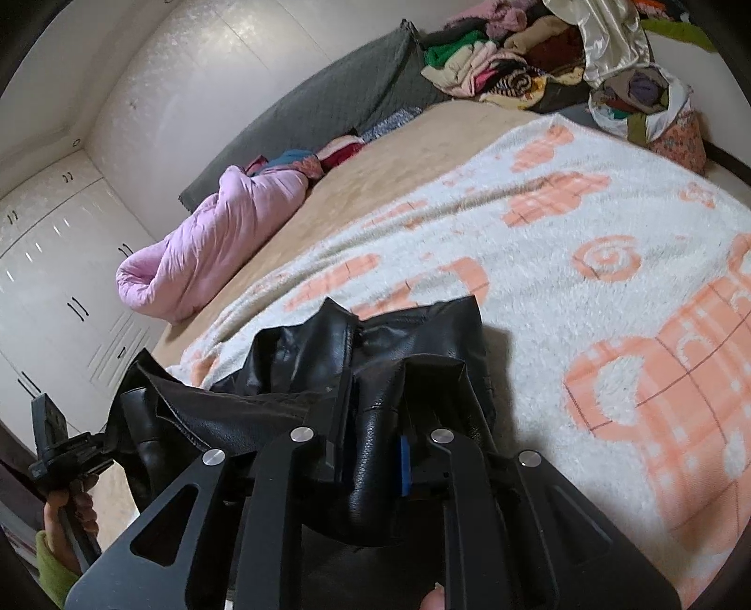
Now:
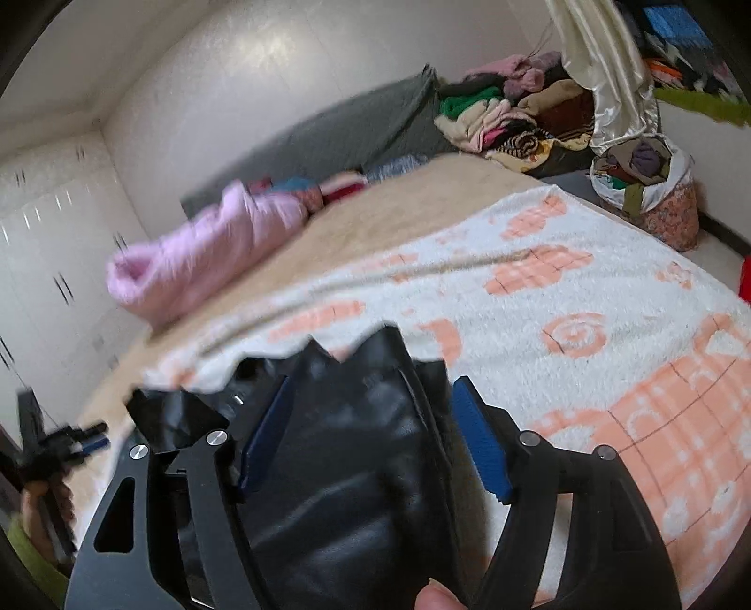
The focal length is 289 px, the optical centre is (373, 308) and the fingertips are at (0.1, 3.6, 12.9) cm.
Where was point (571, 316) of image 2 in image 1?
[599, 240]
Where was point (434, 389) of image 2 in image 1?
[467, 327]
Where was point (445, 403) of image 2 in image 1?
[481, 345]
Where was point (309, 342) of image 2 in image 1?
[325, 303]
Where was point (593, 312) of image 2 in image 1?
[622, 234]
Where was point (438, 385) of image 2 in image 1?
[470, 322]
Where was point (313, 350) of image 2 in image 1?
[331, 311]
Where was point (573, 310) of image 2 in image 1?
[600, 234]
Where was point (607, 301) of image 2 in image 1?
[634, 222]
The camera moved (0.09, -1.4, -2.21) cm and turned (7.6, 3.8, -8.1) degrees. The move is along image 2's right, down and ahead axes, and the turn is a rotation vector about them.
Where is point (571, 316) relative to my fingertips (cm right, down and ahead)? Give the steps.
In image 1: (599, 240)
Lens distortion: too large to triangulate
Estimated depth ≈ 23.6 cm
Right of the camera ≈ 19.5 cm
Down from the camera ≈ 0.8 cm
From the fingertips = (right, down, depth) − fingertips = (19.5, 0.8, 23.6) − (0.1, 3.6, 12.9) = (19.4, -2.8, 10.7) cm
Between the fingers? no
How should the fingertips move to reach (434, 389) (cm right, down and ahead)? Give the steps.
In image 1: (467, 327)
Lens distortion: too large to triangulate
Estimated depth ≈ 20.2 cm
Right of the camera ≈ 4.4 cm
Down from the camera ≈ 5.9 cm
From the fingertips = (right, down, depth) − fingertips = (4.4, 5.9, 20.2) − (0.1, 3.6, 12.9) = (4.3, 2.3, 7.3) cm
Between the fingers? no
